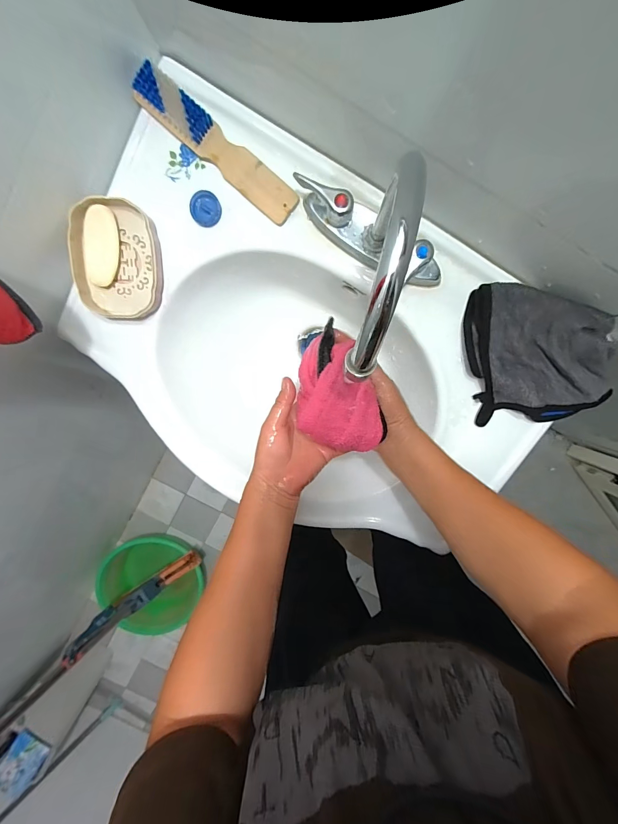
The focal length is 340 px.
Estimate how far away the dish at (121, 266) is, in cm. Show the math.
Edge pixels: (115, 197), (115, 320)
True size parallel to the image plane ≈ 15.0 cm
Apparent size = 320 − 197 = 123 px
Depth = focal length × true size ÷ apparent size = 340 × 15.0 ÷ 123 = 41.5 cm
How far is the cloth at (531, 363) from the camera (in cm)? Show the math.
Edge pixels: (463, 349), (617, 349)
True size parallel to the image plane ≈ 18.3 cm
Apparent size = 617 − 463 = 154 px
Depth = focal length × true size ÷ apparent size = 340 × 18.3 ÷ 154 = 40.4 cm
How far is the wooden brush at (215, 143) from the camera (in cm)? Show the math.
Edge pixels: (136, 73), (291, 214)
True size parallel to the image plane ≈ 23.8 cm
Apparent size = √((291 − 136)² + (214 − 73)²) = 210 px
Depth = focal length × true size ÷ apparent size = 340 × 23.8 ÷ 210 = 38.5 cm
